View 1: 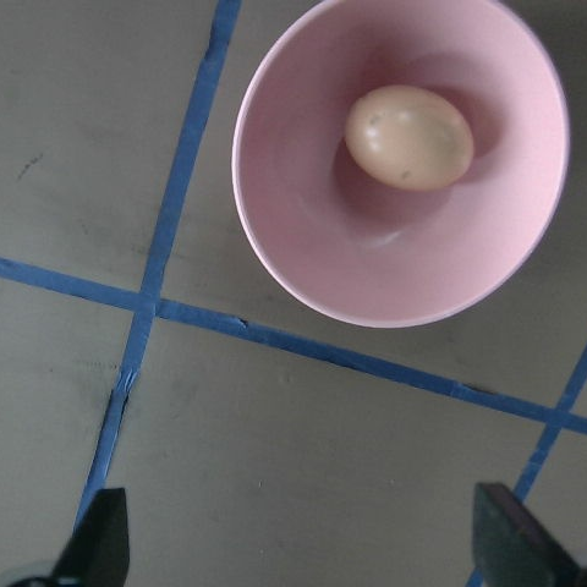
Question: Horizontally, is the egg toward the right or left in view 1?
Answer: right

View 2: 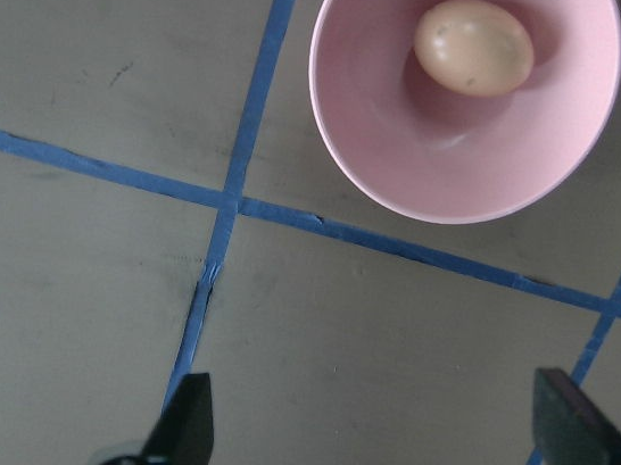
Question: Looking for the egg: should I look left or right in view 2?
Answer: right

